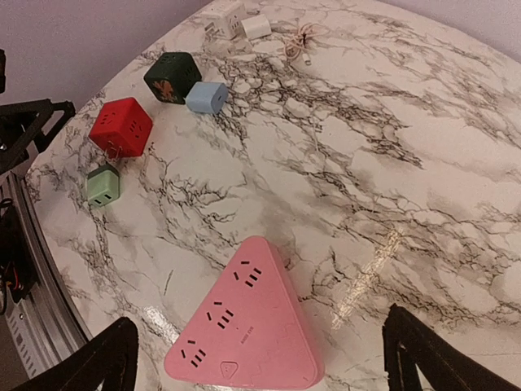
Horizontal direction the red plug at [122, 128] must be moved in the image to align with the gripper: right.
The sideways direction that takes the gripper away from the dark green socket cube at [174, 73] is right.
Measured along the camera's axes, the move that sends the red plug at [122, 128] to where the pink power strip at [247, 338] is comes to 16.0cm to the right, 19.3cm down and 12.5cm back.
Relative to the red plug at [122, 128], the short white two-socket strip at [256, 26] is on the right in the image.
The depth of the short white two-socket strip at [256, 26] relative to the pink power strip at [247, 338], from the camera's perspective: farther.
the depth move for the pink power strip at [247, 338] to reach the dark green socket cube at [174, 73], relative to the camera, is farther
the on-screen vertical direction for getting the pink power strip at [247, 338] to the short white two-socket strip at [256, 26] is up
